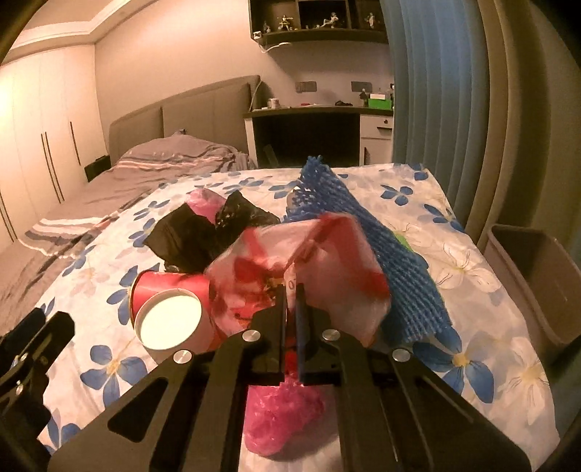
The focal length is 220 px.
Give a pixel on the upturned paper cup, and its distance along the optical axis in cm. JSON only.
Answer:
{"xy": [170, 321], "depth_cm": 12.9}

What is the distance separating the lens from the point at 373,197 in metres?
0.44

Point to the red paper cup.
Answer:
[170,283]

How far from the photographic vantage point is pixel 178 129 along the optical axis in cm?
159.8

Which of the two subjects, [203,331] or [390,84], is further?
[390,84]

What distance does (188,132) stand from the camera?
158.6cm

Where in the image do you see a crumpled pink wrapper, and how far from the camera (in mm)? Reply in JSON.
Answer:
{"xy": [283, 410], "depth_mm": 108}

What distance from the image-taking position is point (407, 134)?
0.95 metres

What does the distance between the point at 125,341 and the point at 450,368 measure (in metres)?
0.34

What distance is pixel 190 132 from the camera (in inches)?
62.31

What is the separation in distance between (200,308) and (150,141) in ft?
6.48

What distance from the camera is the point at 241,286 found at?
152mm

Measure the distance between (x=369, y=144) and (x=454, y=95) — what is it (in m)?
0.82

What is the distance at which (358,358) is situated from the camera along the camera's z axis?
0.07m

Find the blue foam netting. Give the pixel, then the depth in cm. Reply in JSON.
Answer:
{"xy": [381, 247], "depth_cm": 17.0}

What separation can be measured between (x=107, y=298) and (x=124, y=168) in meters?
1.72

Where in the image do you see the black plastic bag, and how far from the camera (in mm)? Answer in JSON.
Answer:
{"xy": [203, 232], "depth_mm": 224}

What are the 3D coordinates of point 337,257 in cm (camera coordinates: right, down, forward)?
(3.0, 1.2, 13.8)

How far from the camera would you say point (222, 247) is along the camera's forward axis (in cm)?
23.2

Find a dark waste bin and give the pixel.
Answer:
(537, 275)

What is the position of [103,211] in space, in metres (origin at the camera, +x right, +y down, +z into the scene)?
(-0.933, -0.133, 0.837)

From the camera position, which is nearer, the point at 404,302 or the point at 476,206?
the point at 404,302

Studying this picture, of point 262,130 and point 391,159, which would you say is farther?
point 262,130
